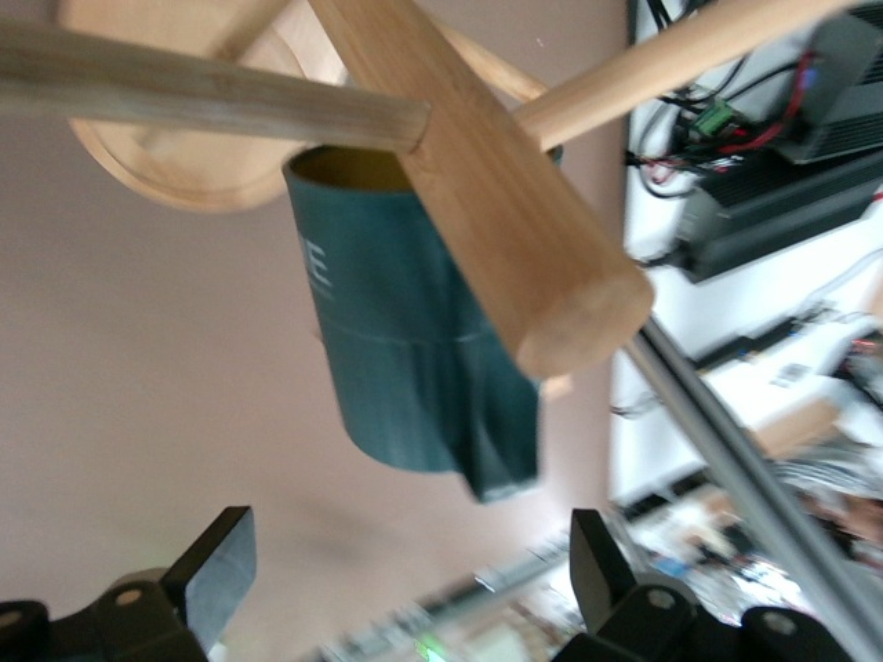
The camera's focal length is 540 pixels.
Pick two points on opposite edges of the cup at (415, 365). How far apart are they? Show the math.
Physical span ≈ 11.1 cm
Opposite edges: (287, 164), (499, 497)
Span in the image = sqrt((499 - 287)^2 + (497 - 164)^2) = 395 px
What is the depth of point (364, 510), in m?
0.898
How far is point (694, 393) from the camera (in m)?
0.537
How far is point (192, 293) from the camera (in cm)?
41.5
